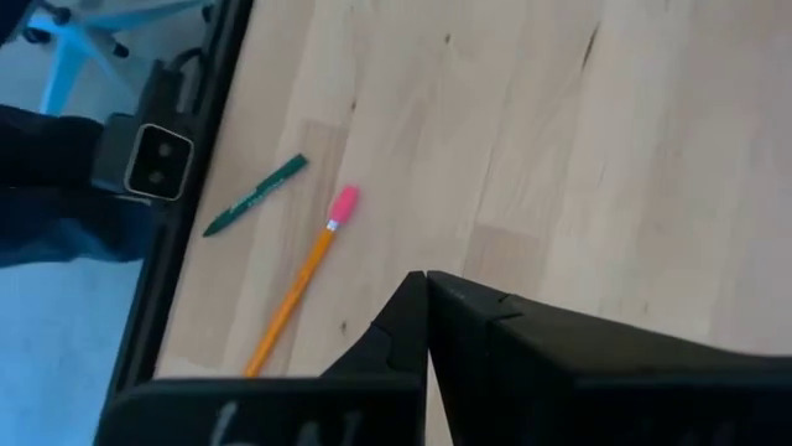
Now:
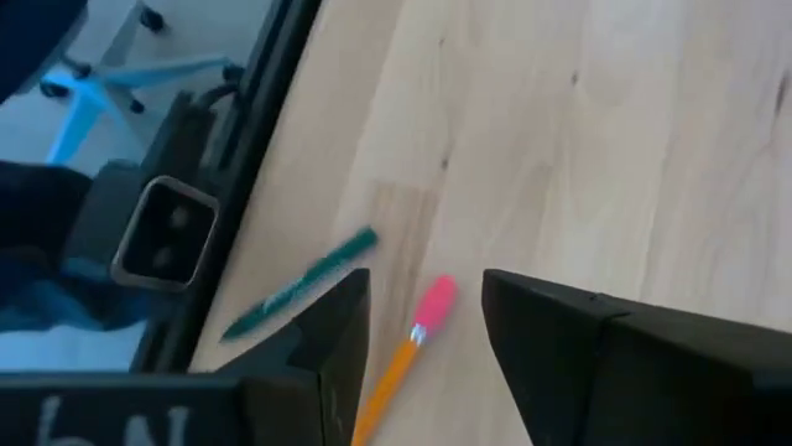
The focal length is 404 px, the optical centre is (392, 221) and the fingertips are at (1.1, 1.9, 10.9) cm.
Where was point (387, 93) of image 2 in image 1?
[313, 51]
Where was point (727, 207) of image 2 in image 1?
[541, 135]
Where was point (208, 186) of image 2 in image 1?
[184, 128]
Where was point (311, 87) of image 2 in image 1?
[257, 46]
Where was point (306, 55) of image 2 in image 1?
[252, 16]
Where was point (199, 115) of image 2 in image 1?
[172, 76]
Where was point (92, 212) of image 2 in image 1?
[105, 148]
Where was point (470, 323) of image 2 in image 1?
[367, 216]
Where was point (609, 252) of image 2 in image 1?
[461, 168]
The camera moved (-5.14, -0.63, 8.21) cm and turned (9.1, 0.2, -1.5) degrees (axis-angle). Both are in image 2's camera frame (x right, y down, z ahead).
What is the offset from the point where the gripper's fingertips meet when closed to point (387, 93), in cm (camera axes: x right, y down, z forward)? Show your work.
In image 1: (313, 51)
Lens distortion: small
Corrected for the turn = (313, 51) rotated by (-9.1, -0.2, 1.5) degrees = (319, 120)
Parallax in x = 319 - 387 = -68 px
Pixels from centre = 319 - 392 = -73 px
Depth = (focal length * move right - pixels from centre * move ahead) / parallax = (404 * (-5.14) - (-73) * 8.21) / (-68) = (-2076.56 - (-599.33)) / (-68) = -1477.23 / (-68) = 21.7 cm
Right of the camera = (x - centre x) * depth / focal length = (387 - 392) * 21.7 / 404 = -0.3 cm
Down from the camera = (y - centre y) * depth / focal length = (93 - 221) * 21.7 / 404 = -6.9 cm
From the fingertips = (right, down, depth) - fingertips = (-0.3, -6.9, 21.7) - (1.1, 1.9, 10.9) = (-1.4, -8.8, 10.8) cm
Between the fingers? no
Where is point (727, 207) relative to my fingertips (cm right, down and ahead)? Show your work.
In image 1: (541, 135)
Lens distortion: small
Corrected for the turn = (541, 135) rotated by (-9.1, -0.2, 1.5) degrees = (538, 204)
Parallax in x = 538 - 727 = -189 px
Pixels from centre = 538 - 392 = 146 px
Depth = (focal length * move right - pixels from centre * move ahead) / parallax = (404 * (-5.14) - 146 * 8.21) / (-189) = (-2076.56 - 1198.66) / (-189) = -3275.22 / (-189) = 17.3 cm
Right of the camera ≈ 14.6 cm
Down from the camera ≈ -0.6 cm
From the fingertips = (right, down, depth) - fingertips = (14.6, -0.6, 17.3) - (1.1, 1.9, 10.9) = (13.5, -2.5, 6.4) cm
Between the fingers? no
